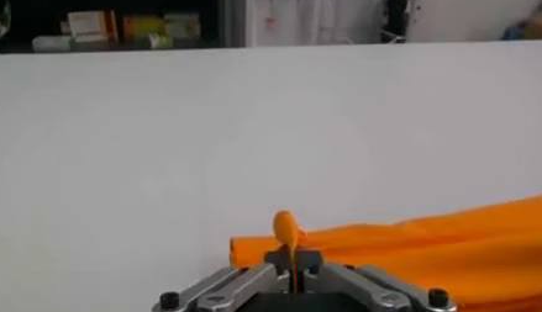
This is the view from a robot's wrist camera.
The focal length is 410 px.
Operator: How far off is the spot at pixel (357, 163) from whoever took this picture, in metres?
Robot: 0.381 m
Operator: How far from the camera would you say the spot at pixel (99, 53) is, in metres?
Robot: 0.591 m
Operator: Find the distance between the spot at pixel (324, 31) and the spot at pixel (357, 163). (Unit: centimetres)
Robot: 167.6 cm
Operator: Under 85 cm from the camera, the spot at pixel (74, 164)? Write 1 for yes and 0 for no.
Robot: 1
